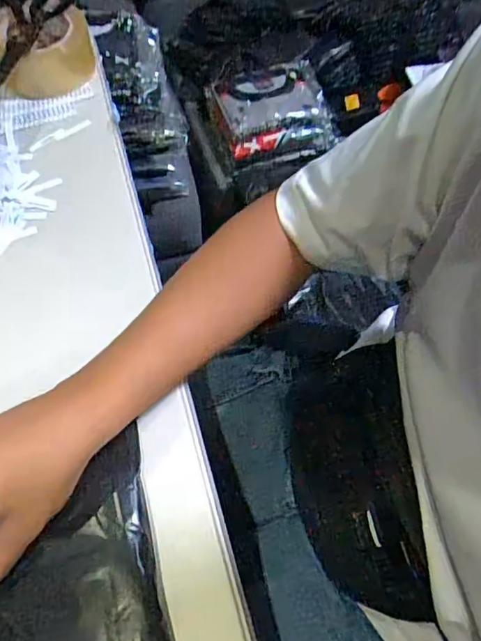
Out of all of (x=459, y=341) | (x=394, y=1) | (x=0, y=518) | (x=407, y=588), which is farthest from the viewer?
(x=394, y=1)

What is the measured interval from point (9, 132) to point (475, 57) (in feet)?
1.541

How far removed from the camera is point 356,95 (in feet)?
3.925

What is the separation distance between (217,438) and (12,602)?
0.269m

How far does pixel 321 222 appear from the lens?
0.408 meters

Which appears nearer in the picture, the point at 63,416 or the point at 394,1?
the point at 63,416

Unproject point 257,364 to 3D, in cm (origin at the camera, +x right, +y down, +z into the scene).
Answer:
(2.0, 5.1, 59.9)

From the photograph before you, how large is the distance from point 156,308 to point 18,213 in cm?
21.2

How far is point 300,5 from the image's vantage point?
1260 millimetres

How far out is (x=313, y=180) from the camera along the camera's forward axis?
41.4 centimetres

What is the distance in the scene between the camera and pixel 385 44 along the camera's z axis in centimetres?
121.7

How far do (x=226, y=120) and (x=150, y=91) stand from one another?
26.2cm

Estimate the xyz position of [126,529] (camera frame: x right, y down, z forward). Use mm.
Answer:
(-79, 145, 356)

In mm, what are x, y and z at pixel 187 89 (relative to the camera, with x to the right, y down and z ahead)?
(-120, -521, 1157)

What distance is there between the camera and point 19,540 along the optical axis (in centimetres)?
31.9

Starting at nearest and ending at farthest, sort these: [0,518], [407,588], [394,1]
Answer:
[0,518] → [407,588] → [394,1]

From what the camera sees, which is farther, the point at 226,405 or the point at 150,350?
the point at 226,405

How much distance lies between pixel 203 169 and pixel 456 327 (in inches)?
31.87

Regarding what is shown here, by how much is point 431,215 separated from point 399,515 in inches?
10.81

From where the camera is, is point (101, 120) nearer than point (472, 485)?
No

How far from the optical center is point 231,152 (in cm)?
107.5

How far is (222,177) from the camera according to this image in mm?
1086

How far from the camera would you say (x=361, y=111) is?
3.885ft
